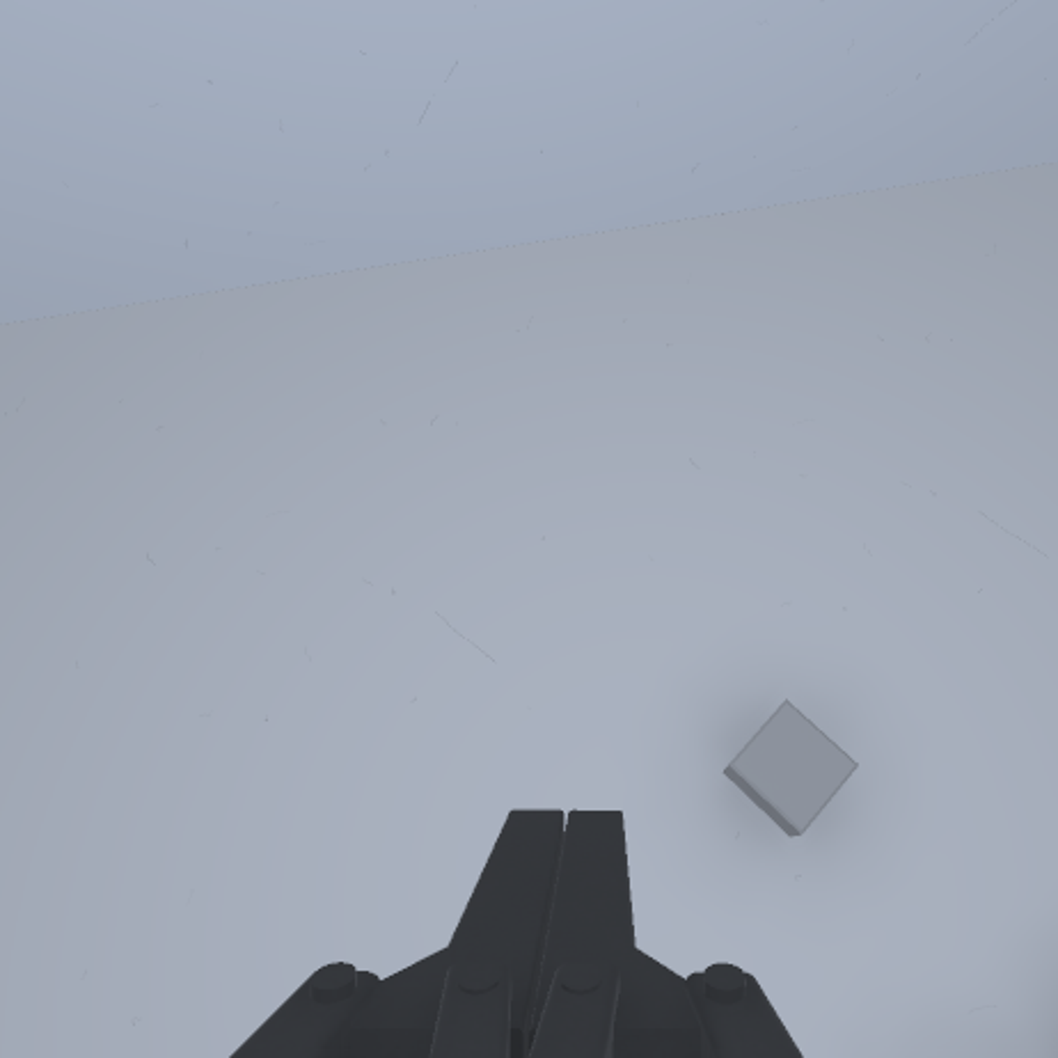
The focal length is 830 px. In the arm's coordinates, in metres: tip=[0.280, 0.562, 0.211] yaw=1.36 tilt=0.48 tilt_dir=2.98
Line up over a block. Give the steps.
Block: at (791, 770)
Going straight down, the gripper lands at: (609, 851)
Gap right in the picture ≈ 0.057 m
Gap up in the picture ≈ 0.024 m
Picture right, in the arm's axes = (cos(yaw), sin(yaw)) = (cos(1.36), sin(1.36)) = (0.209, 0.978)
Picture up, in the arm's axes = (-sin(yaw), cos(yaw)) = (-0.978, 0.209)
Move = gap right * picture right + gap up * picture up = 0.057 * (0.209, 0.978) + 0.024 * (-0.978, 0.209) = (-0.012, 0.061) m
Goal = tip + move = (0.280, 0.562) + (-0.012, 0.061) = (0.268, 0.623) m
Distance to move = sqrt((-0.012)^2 + 0.061^2) = 0.062 m
Lined up already (within 0.02 m)? 0.062 >= 0.02, so no
